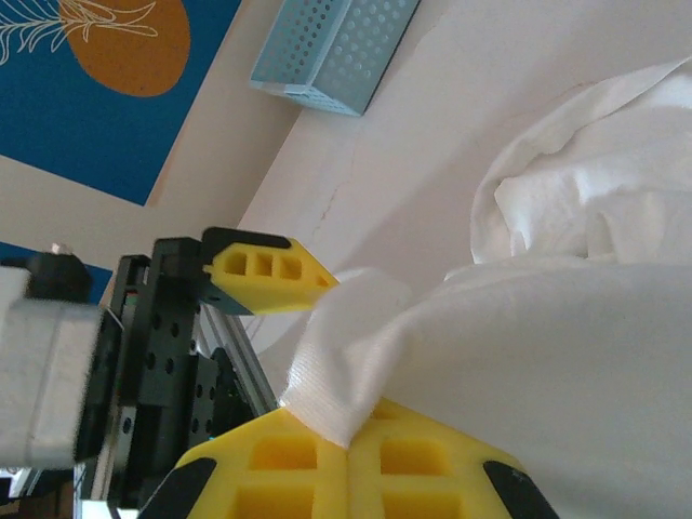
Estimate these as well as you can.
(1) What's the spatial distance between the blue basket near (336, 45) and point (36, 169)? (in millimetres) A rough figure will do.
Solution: about 449 mm
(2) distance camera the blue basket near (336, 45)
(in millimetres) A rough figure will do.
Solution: about 457 mm
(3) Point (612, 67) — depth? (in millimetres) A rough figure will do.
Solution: about 300 mm
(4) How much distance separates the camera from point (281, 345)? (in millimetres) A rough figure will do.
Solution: about 499 mm
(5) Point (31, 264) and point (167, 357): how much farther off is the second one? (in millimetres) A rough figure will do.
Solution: about 64 mm
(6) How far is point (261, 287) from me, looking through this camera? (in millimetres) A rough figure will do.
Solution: about 186 mm
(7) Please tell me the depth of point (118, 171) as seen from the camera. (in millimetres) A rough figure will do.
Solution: about 630 mm
